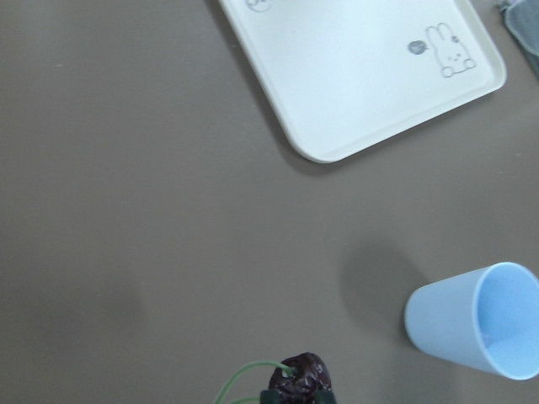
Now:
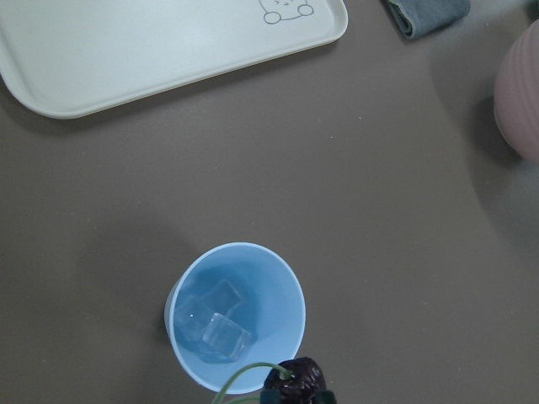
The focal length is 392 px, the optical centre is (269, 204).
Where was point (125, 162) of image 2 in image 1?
[367, 196]
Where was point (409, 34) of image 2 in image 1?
out of view
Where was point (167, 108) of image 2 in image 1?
[387, 151]
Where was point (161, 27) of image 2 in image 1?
[375, 84]
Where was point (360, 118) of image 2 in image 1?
[519, 154]
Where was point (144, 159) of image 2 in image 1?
[378, 193]
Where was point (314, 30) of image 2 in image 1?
[478, 81]
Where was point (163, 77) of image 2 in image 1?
[383, 126]
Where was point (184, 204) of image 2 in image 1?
[410, 231]
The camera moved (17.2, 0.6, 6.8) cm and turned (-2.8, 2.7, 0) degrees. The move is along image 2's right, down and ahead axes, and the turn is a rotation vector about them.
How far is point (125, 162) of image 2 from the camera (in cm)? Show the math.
Match in image 1: (367, 196)
Lens distortion: small
With the camera's turn undone = (367, 196) rotated by (2.8, -2.7, 0) degrees = (348, 177)
Parallax in x = 348 − 125 = 223 px
Pixels from centre = 348 − 269 = 79 px
Depth = (focal length × move right − pixels from centre × move ahead) / parallax = (392 × 17.2 − 79 × 6.8) / 223 = (6742.4 − 537.2) / 223 = 6205.2 / 223 = 27.8 cm
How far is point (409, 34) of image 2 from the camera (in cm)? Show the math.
Match in image 1: out of view, so can't triangulate
Depth by eye ≈ 43.2 cm
